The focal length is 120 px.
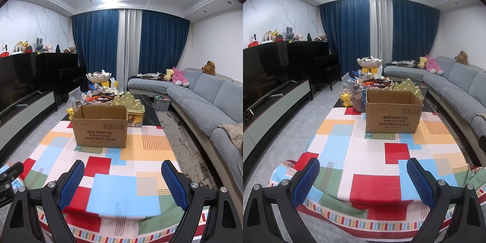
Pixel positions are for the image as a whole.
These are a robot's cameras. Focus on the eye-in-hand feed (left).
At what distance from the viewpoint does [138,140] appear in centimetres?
57.7

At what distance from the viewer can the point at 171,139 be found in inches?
48.09

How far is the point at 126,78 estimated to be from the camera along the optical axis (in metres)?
2.74

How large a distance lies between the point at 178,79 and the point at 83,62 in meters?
2.35

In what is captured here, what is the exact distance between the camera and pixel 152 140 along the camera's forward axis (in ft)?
1.89

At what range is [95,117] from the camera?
1.963 feet

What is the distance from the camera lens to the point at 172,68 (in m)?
2.47

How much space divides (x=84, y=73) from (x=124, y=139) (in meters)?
2.67

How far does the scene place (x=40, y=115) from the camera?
1427 mm

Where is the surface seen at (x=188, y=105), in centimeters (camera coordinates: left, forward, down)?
(-77.6, 116.6, -20.0)

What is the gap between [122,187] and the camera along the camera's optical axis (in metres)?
0.34

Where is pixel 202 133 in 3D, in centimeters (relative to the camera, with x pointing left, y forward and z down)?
(-77.4, 90.6, 10.6)

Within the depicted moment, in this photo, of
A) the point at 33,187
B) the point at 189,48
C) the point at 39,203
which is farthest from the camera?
the point at 189,48

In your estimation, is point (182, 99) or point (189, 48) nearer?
point (182, 99)

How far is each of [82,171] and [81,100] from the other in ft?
2.06

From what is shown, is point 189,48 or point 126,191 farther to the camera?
point 189,48

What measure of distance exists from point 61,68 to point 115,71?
4.193 ft
